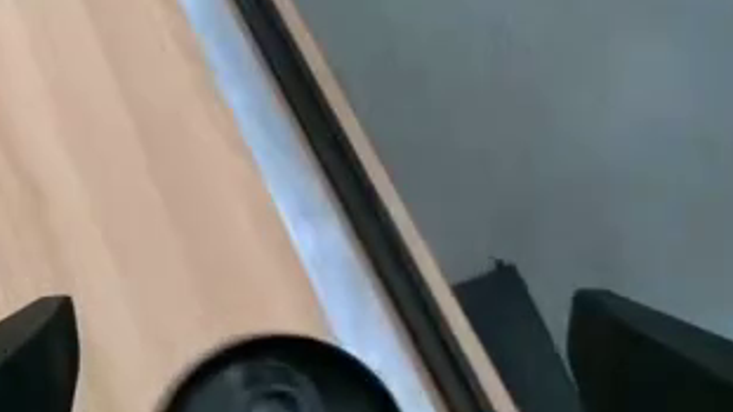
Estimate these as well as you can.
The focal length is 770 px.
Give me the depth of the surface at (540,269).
Around 1.359 m.

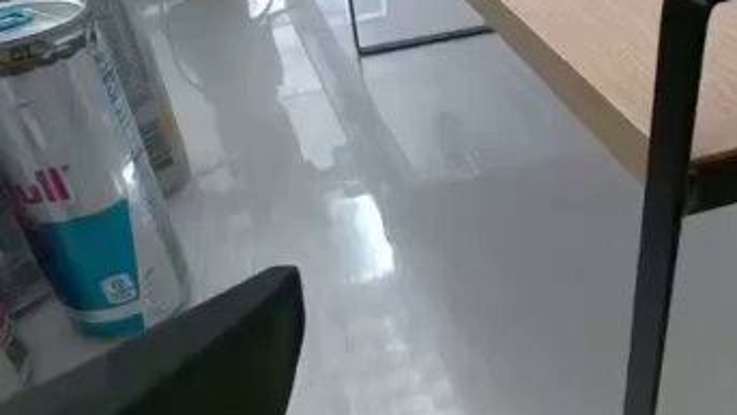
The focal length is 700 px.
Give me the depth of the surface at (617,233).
Around 0.319 m.

